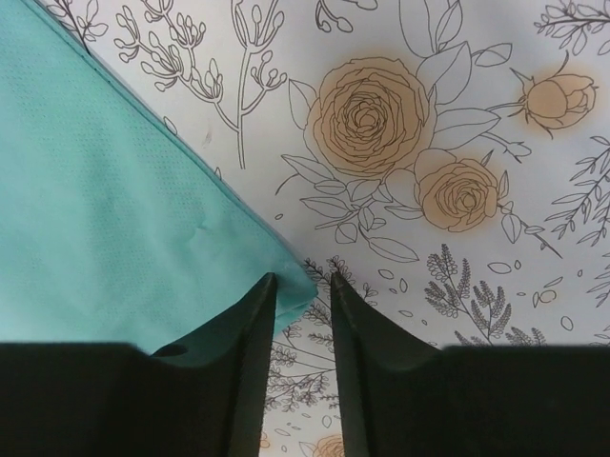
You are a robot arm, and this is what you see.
The point at (533, 313) is at a depth of 148 mm.
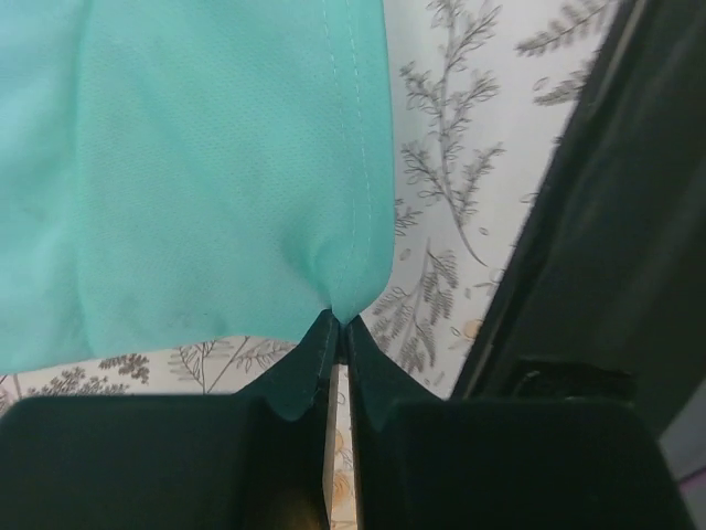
The point at (578, 107) is at a depth of 158 mm.
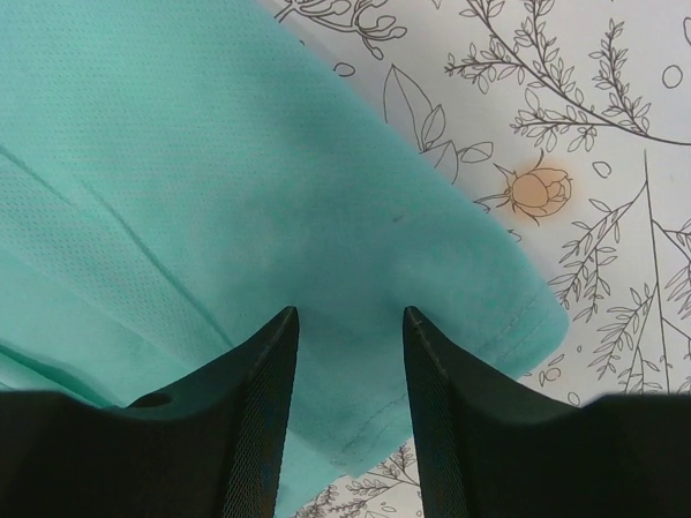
The point at (543, 331) is at a depth of 151 mm.
